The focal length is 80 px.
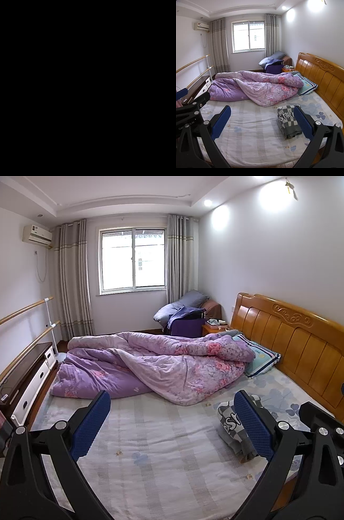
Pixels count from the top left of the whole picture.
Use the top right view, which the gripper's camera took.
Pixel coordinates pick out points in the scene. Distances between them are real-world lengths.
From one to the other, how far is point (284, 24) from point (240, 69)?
8.836 feet

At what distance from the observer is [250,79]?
158.4 centimetres

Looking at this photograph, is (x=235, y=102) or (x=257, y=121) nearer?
(x=257, y=121)

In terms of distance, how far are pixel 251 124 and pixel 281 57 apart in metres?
2.445

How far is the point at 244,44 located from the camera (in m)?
3.106

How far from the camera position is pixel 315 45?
1.210m

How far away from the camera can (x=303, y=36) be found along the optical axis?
151.0cm

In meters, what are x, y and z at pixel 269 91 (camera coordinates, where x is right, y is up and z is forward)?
(0.135, -0.107, 1.160)

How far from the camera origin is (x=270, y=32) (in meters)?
2.736

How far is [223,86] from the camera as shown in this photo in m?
1.343

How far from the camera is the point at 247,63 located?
3.356 m

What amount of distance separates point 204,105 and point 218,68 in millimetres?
2629

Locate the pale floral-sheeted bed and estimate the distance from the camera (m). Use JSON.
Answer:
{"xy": [251, 130], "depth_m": 0.731}

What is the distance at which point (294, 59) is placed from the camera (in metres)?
2.268

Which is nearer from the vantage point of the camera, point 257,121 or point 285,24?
point 257,121

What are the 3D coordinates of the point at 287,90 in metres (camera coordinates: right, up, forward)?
(0.400, -0.099, 1.114)

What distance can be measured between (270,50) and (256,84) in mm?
2373

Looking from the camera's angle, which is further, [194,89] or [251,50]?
[251,50]
